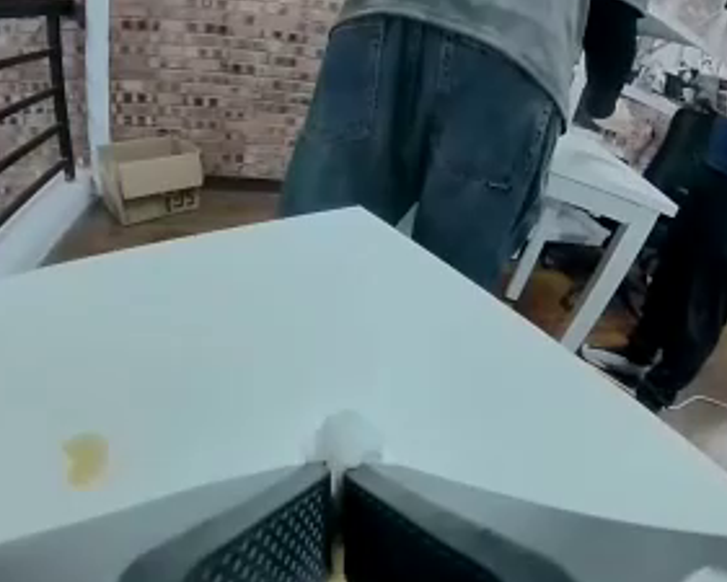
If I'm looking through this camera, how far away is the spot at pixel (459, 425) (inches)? 6.4 inches
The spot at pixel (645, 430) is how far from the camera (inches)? 7.0 inches
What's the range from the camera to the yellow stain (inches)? 4.4 inches
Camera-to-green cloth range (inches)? Can't see any green cloth
